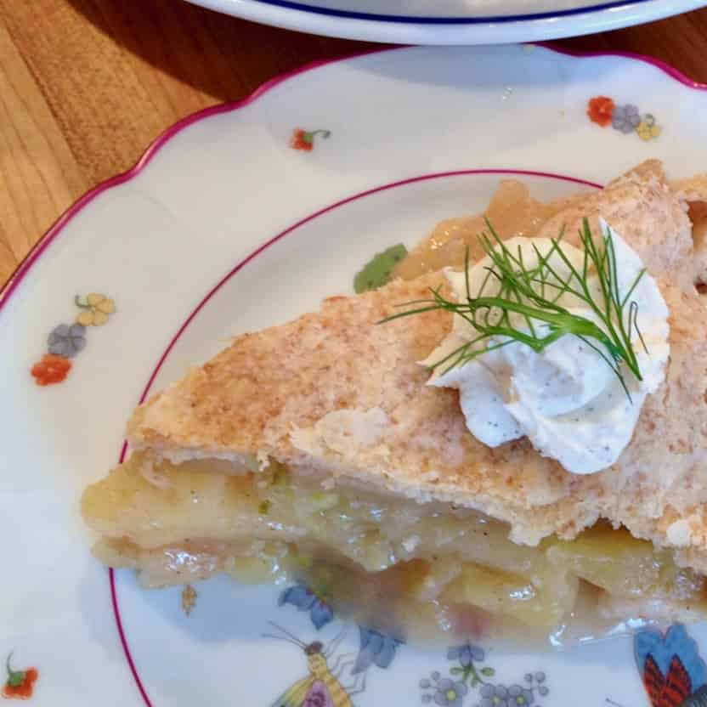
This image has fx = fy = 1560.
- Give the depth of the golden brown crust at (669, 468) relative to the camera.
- 25.5 centimeters
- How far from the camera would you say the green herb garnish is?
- 24.4 centimeters
